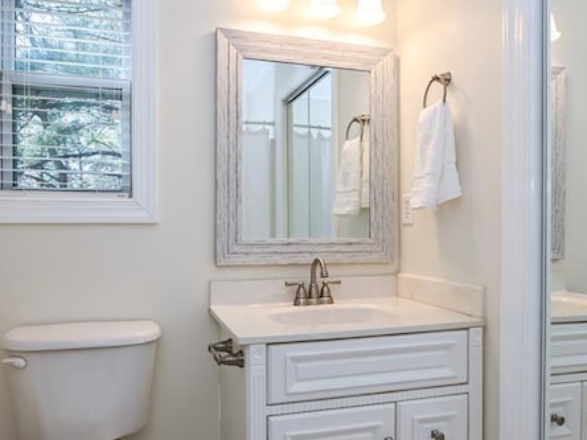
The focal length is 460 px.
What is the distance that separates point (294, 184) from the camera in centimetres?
187

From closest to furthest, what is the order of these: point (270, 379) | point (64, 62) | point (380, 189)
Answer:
point (270, 379), point (64, 62), point (380, 189)

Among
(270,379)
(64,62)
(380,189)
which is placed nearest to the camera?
(270,379)

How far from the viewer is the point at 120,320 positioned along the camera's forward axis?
65.3 inches

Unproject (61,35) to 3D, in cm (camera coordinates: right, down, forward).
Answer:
(-85, -68, 168)

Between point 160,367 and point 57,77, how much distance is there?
3.75ft

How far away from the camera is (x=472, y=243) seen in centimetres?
156

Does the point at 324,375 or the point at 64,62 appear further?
the point at 64,62

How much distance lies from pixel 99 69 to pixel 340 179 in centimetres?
102

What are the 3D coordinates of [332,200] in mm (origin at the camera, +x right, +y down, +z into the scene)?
(160, -81, 1915)

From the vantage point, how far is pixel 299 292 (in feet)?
5.84

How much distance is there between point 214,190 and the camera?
1.77 m

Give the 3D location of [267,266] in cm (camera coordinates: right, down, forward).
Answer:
(-10, 19, 183)

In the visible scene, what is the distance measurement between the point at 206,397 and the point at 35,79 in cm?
134

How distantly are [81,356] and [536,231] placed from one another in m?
1.46

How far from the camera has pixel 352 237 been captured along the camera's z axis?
194 centimetres

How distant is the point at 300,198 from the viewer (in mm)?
1871

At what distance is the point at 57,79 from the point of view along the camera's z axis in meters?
1.67

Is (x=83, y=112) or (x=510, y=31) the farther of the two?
(x=83, y=112)

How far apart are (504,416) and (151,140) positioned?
1.52m

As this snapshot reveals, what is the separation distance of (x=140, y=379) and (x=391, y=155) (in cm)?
133

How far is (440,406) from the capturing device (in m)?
1.42

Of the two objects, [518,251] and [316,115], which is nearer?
[518,251]
